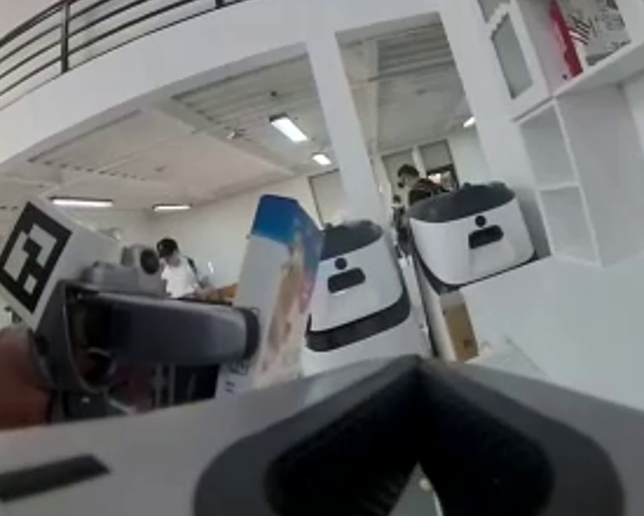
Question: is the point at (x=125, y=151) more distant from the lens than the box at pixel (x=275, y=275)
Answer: yep

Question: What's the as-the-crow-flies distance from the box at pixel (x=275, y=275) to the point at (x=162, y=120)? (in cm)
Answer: 380.2 cm

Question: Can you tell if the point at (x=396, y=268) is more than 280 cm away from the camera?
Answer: nope

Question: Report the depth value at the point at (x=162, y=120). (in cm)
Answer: 338.9 cm

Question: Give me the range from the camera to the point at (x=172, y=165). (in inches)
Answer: 196.4 in

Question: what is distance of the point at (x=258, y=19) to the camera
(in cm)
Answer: 224.0 cm

